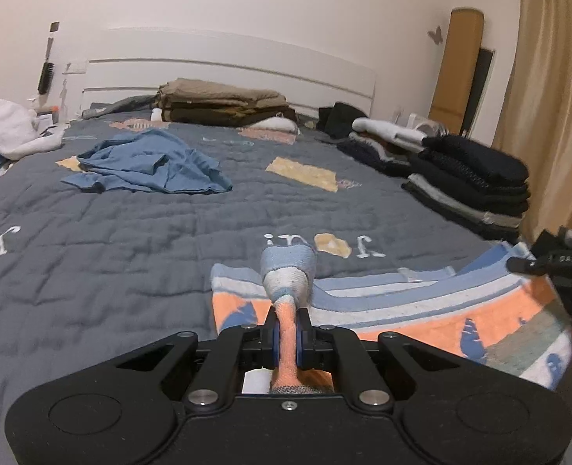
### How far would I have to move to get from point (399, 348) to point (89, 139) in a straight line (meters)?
0.97 m

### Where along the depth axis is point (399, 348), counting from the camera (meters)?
0.08 m

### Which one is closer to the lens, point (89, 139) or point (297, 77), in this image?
Point (89, 139)

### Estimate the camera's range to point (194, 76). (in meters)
1.32 m

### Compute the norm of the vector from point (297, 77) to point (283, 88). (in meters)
0.11 m

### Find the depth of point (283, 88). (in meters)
1.49 m

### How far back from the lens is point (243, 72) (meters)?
1.39 m

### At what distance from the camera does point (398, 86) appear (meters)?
1.71 m

